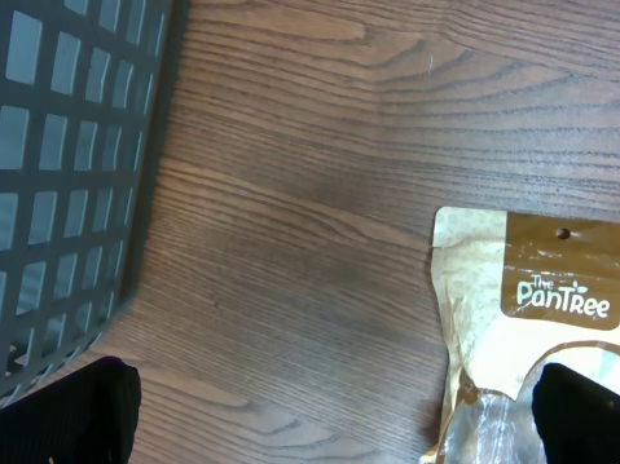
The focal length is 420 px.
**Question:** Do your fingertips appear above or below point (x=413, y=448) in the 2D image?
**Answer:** above

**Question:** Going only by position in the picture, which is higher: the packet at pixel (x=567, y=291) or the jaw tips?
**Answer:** the packet at pixel (x=567, y=291)

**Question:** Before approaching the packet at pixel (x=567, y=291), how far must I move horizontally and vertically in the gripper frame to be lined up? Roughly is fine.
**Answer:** 14 cm to the right; 7 cm down

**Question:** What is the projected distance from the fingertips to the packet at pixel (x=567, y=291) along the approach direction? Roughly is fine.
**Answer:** 14 cm

